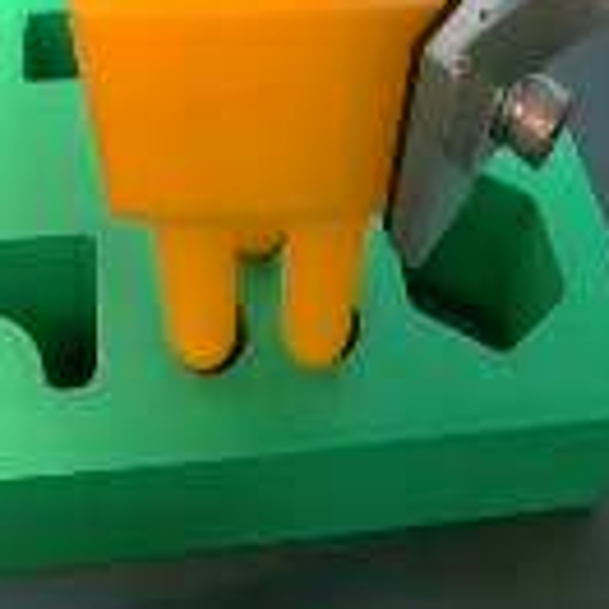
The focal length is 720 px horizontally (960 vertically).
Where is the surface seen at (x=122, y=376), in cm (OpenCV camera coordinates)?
(-4.8, 1.4, 18.7)

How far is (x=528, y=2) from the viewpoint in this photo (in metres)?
0.09

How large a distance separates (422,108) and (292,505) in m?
0.12

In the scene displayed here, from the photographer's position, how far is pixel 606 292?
0.713 feet

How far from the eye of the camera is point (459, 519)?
9.02 inches

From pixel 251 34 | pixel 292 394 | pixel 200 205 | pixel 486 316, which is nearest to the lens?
pixel 251 34

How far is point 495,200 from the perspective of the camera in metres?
0.24

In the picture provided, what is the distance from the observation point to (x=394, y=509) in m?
0.22

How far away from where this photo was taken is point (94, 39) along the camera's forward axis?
104 mm

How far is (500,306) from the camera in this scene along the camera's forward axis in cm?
25.9

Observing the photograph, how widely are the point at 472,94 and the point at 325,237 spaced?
5.3cm

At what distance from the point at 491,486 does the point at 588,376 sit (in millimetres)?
36

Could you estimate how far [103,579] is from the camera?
0.694 ft

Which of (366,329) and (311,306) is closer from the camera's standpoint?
(311,306)

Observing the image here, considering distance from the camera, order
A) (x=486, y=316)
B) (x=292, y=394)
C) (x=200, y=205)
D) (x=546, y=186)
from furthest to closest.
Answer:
(x=486, y=316) > (x=546, y=186) > (x=292, y=394) > (x=200, y=205)

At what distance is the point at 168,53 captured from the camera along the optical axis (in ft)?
0.35

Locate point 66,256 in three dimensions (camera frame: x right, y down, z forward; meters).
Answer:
(-0.070, -0.011, 0.208)

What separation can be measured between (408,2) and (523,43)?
0.69 inches

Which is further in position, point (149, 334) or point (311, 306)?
point (149, 334)

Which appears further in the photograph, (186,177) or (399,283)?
(399,283)

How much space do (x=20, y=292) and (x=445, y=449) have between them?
5.08 inches

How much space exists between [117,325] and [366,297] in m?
0.07

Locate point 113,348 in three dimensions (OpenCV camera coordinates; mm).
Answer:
(-51, 9, 190)
